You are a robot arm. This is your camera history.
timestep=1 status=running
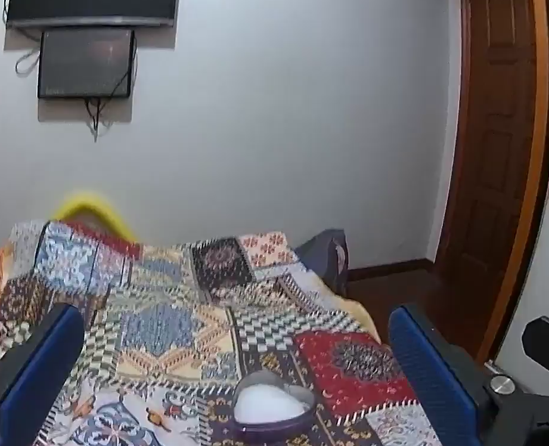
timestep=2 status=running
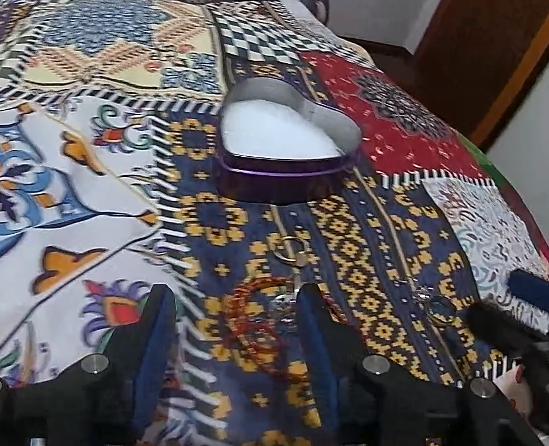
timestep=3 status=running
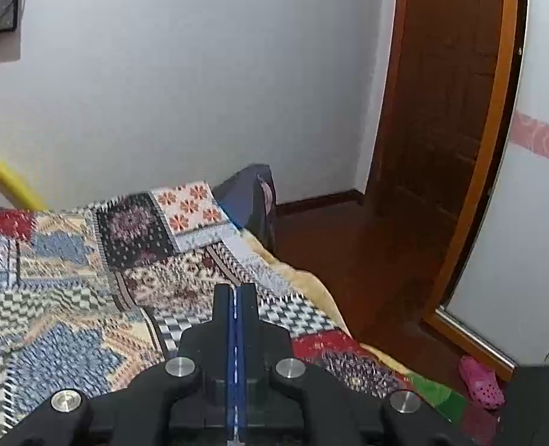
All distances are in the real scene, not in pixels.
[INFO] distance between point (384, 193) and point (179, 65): 55.4 inches.
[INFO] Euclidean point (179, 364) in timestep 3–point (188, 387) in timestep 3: 0.3 inches.
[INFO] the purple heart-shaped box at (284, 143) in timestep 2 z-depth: 8.5 inches.
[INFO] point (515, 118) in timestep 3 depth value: 36.9 inches.
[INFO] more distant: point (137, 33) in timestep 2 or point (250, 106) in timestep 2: Point (137, 33) in timestep 2.
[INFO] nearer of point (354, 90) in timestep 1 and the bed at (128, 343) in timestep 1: The bed at (128, 343) in timestep 1.
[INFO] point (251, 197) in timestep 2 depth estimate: 8.5 inches.
